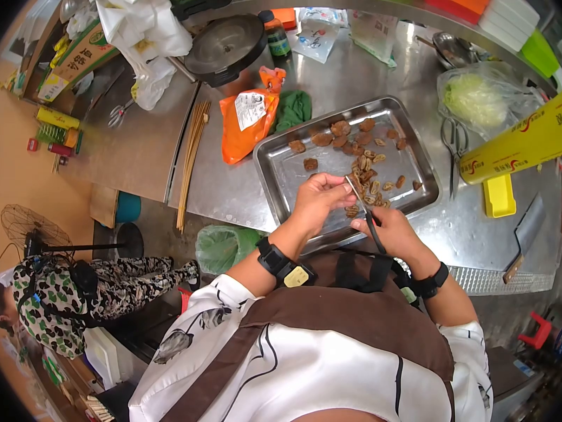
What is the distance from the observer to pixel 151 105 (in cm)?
62.8

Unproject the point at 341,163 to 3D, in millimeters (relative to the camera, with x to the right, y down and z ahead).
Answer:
(144, -113, 499)

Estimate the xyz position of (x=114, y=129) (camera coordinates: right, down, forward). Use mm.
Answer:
(-777, -368, 726)

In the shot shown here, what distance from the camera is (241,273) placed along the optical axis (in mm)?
329

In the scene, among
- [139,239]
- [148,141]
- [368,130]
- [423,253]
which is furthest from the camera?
[139,239]

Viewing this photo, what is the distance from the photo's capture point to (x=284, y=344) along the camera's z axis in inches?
6.51

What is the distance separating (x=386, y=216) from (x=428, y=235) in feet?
0.713

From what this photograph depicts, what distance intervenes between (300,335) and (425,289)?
0.254m

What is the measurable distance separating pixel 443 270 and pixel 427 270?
3.5cm

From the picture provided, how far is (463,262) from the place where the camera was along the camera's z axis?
0.409 metres

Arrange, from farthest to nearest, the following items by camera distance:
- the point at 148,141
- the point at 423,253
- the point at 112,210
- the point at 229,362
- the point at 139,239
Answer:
the point at 139,239 → the point at 112,210 → the point at 148,141 → the point at 423,253 → the point at 229,362

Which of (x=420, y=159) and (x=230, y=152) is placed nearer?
(x=420, y=159)

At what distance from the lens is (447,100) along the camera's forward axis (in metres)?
0.374

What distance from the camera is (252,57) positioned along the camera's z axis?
0.394 m

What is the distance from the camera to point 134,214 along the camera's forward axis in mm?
1417

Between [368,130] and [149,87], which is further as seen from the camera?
[149,87]

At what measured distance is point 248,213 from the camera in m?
0.545

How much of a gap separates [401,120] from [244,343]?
542 mm

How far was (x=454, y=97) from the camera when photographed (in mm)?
345

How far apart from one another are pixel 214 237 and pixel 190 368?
3.540 ft

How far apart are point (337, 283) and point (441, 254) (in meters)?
0.344

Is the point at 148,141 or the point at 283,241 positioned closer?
the point at 283,241

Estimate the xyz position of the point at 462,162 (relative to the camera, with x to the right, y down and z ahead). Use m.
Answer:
(0.456, -0.117, 0.390)
